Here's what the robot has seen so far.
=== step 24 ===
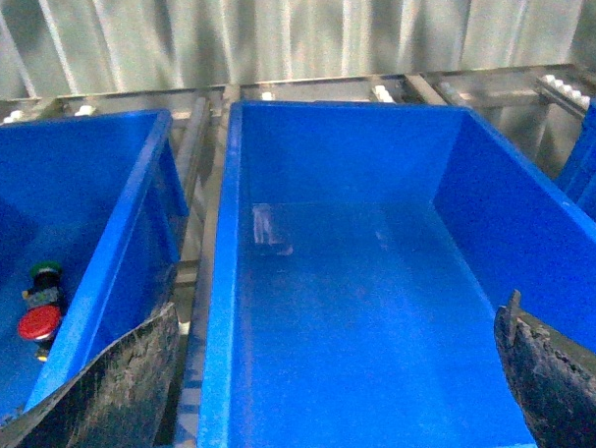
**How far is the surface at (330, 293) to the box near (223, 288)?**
10.2 inches

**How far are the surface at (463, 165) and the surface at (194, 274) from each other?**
16.7 inches

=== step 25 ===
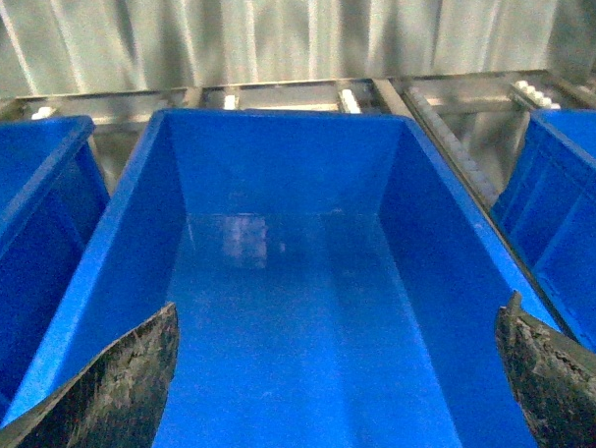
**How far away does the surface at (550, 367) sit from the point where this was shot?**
3.1 inches

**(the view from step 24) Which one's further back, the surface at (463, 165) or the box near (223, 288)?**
the surface at (463, 165)

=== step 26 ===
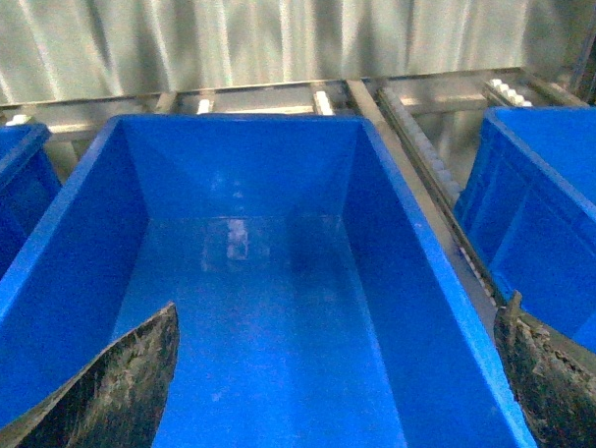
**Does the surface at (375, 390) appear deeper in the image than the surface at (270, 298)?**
nope

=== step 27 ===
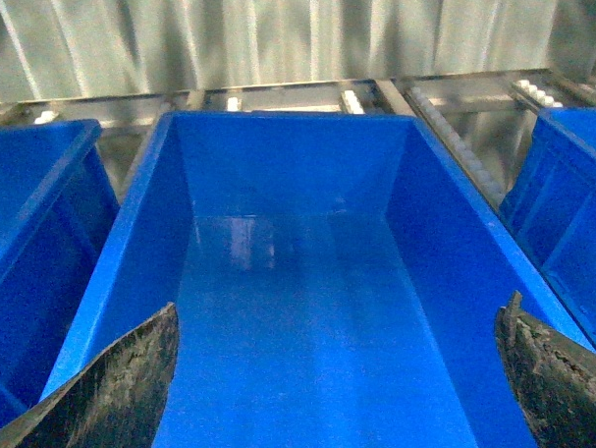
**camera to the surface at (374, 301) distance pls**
20.1 inches

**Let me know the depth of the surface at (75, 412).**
2.6 inches

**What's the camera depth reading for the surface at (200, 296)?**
20.0 inches

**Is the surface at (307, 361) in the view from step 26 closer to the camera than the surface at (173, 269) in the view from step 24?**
yep

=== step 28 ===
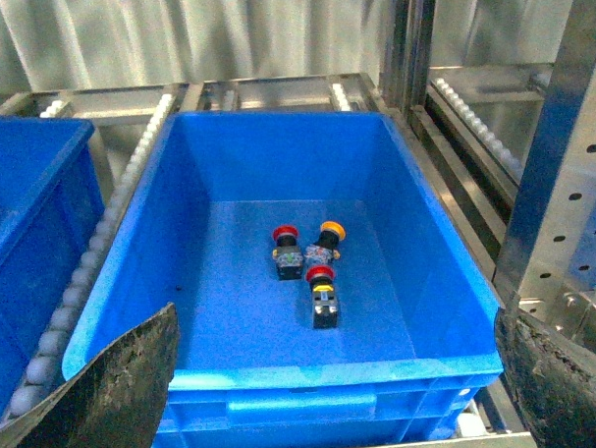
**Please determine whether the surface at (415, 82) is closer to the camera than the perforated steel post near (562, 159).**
nope

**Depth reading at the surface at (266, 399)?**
11.0 inches

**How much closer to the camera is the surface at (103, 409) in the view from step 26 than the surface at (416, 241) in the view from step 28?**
15.5 inches

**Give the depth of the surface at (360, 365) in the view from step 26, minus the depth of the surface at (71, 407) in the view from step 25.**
14.6 inches

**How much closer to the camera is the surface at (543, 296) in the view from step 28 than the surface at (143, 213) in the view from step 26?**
5.9 inches

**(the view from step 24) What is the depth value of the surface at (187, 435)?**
14.4 inches

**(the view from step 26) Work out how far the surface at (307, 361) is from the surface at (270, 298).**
4.2 inches

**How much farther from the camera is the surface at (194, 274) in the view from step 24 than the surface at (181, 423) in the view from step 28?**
9.7 inches

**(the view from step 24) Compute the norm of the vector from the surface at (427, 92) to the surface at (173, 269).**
29.3 inches

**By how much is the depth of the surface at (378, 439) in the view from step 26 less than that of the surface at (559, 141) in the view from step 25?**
3.8 inches

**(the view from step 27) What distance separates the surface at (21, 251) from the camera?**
13.5 inches

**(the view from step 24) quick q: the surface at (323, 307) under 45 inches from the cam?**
yep

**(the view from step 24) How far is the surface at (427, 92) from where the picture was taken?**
37.7 inches

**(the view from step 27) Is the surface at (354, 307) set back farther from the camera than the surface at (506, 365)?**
yep

